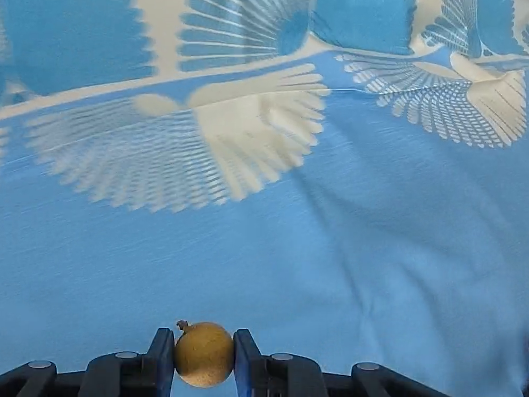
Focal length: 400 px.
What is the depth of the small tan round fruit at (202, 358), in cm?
13.5
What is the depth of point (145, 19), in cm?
30.4
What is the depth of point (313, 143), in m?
0.294
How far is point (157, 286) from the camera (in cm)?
23.8
